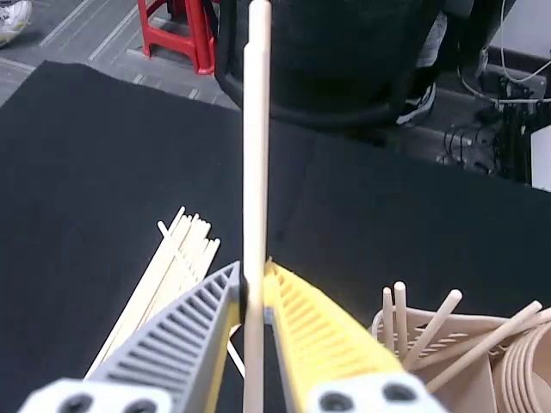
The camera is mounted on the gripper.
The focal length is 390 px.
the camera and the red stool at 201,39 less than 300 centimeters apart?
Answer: yes
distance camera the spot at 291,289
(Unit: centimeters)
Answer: 11.5 centimeters.
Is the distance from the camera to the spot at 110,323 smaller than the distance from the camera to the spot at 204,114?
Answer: yes
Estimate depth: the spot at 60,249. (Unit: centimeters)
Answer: The depth is 40.3 centimeters.
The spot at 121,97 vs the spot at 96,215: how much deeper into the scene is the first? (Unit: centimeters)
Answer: Estimated 8.2 centimeters.
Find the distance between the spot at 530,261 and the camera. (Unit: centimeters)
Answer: Roughly 41.9 centimeters.
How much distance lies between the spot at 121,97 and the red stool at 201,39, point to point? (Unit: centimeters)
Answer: About 96.3 centimeters apart.
